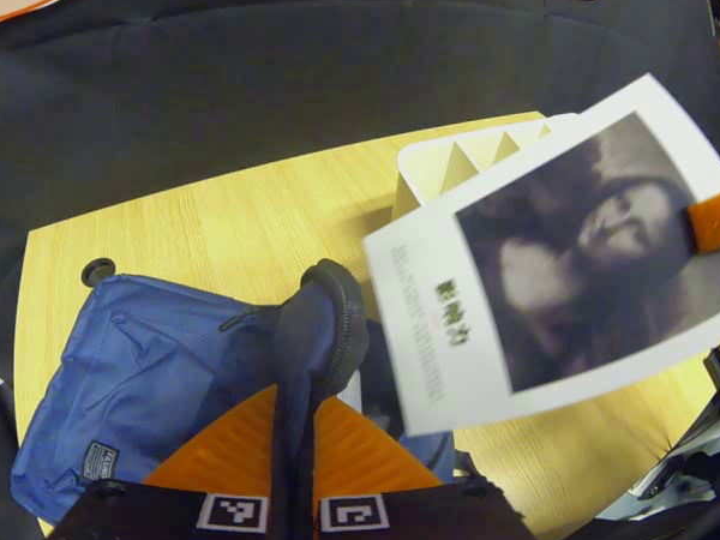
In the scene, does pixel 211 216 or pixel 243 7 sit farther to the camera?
pixel 211 216

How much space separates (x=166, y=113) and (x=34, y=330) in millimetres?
396

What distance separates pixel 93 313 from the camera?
12.87 inches

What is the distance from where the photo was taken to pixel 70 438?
0.804 ft

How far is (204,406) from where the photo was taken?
0.313 m

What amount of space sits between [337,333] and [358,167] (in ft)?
1.734

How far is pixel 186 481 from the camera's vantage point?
0.250 ft

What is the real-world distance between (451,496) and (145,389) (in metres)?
0.327

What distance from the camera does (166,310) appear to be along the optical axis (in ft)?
1.148

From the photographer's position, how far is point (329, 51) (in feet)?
1.415

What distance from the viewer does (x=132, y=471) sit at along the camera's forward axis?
0.250 metres

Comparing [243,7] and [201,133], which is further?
[201,133]

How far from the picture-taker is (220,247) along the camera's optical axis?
510mm

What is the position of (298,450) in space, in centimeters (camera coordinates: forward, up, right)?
(10.1, -6.1, -1.5)

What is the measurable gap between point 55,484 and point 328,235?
483mm

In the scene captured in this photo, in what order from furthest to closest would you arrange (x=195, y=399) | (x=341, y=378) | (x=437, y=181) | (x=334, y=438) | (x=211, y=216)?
(x=211, y=216), (x=437, y=181), (x=195, y=399), (x=341, y=378), (x=334, y=438)

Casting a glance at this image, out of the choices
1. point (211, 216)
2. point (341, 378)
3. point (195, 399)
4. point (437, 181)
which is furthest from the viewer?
point (211, 216)

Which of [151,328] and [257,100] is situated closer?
[151,328]

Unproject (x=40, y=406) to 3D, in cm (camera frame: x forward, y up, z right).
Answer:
(25.0, -16.2, -29.2)

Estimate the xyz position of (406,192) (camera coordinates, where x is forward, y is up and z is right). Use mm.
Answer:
(375, 86, 48)

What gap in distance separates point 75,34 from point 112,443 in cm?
48.2

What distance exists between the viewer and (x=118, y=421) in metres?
0.277

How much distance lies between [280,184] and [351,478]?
1.839 ft
